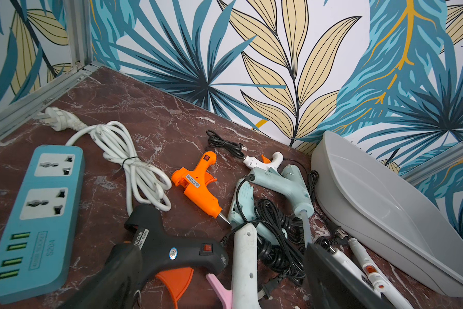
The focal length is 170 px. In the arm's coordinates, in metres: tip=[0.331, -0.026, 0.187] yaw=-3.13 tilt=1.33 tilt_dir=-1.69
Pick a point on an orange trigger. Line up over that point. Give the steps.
Orange trigger: at (175, 278)
Going straight down, the gripper lands at: (154, 306)
Gap right in the picture ≈ 0.014 m
Gap up in the picture ≈ 0.023 m
Picture right, in the arm's axes = (cos(yaw), sin(yaw)) = (cos(-3.13), sin(-3.13)) = (-1.000, -0.012)
Picture up, in the arm's axes = (-sin(yaw), cos(yaw)) = (0.012, -1.000)
Move = gap right × picture right + gap up × picture up = 0.014 × (-1.000, -0.012) + 0.023 × (0.012, -1.000) = (-0.014, -0.023) m
Target = tip + move = (0.331, -0.026) + (-0.014, -0.023) = (0.317, -0.049) m
Length of the move = √((-0.014)² + (-0.023)²) = 0.027 m
Lined up already (within 0.02 m)? 0.027 ≥ 0.02, so no
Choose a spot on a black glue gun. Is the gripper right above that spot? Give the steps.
Black glue gun: at (156, 252)
Going straight down, the gripper lands at: (154, 306)
Gap right in the picture ≈ -0.017 m
Gap up in the picture ≈ 0.041 m
Picture right, in the arm's axes = (cos(yaw), sin(yaw)) = (cos(-3.13), sin(-3.13)) = (-1.000, -0.012)
Picture up, in the arm's axes = (-sin(yaw), cos(yaw)) = (0.012, -1.000)
Move = gap right × picture right + gap up × picture up = -0.017 × (-1.000, -0.012) + 0.041 × (0.012, -1.000) = (0.017, -0.041) m
Target = tip + move = (0.331, -0.026) + (0.017, -0.041) = (0.348, -0.067) m
Length of the move = √(0.017² + (-0.041)²) = 0.044 m
Lined up (within 0.02 m)? 0.044 ≥ 0.02, so no
